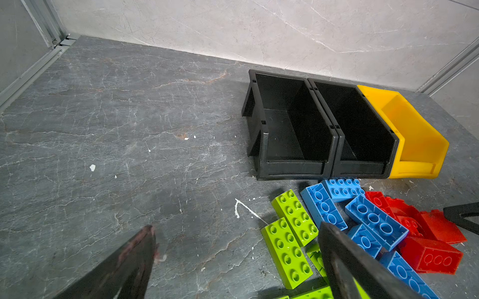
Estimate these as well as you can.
A point one quarter of the way from the red lego at <431, 257> toward the green brick at <290, 260> lies on which side of the red lego at <431, 257>, right or left?
Options: right | left
left
If the gripper moved sideways into the green brick at <290, 260>, which side of the gripper, left or right, would lead into the contact, as the camera sees it?
Options: left | right
right
